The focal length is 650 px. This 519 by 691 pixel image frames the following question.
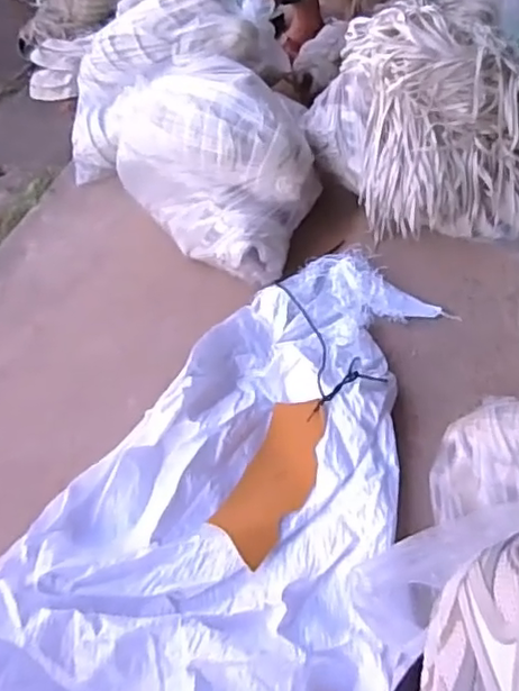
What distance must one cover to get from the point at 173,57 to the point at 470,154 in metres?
0.766

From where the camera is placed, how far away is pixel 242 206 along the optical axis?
127.0cm

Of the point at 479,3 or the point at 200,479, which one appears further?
the point at 479,3

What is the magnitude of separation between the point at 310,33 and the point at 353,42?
597mm

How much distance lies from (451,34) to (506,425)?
2.599ft

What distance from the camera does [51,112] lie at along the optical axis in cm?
205.6

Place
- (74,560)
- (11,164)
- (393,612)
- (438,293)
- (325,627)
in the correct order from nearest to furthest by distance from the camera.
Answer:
(393,612)
(325,627)
(74,560)
(438,293)
(11,164)

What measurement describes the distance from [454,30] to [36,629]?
1.190 metres

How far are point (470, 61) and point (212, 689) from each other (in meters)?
1.053

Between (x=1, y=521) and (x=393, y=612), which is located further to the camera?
(x=1, y=521)

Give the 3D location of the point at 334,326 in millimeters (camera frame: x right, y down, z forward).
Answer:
(136, -40, 1130)

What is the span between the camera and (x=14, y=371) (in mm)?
1339

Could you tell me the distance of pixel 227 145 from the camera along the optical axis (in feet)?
4.037

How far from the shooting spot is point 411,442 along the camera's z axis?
3.316 feet

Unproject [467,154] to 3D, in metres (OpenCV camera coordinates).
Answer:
(0.400, -0.368, 1.163)

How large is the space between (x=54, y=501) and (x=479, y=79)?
1005 millimetres

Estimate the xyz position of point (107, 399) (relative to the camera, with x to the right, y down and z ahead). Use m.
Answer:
(-0.254, 0.082, 1.240)

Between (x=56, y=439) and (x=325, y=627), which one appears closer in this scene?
(x=325, y=627)

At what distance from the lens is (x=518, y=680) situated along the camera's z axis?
0.383 m

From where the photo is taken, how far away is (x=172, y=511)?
1007 millimetres

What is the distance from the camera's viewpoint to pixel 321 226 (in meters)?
1.423

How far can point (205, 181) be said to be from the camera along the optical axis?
4.198 feet

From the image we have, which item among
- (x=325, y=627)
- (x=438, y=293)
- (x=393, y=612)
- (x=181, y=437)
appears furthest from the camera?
(x=438, y=293)
